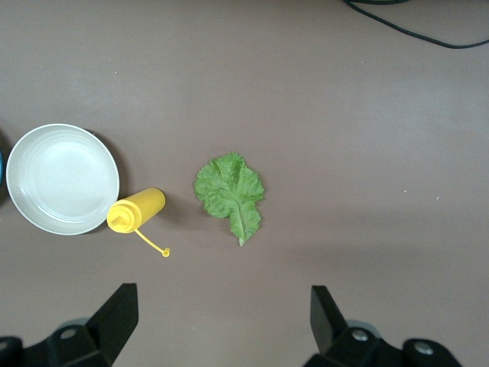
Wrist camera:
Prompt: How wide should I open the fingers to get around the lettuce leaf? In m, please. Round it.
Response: 0.14 metres.

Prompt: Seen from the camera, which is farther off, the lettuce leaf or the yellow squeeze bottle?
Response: The lettuce leaf.

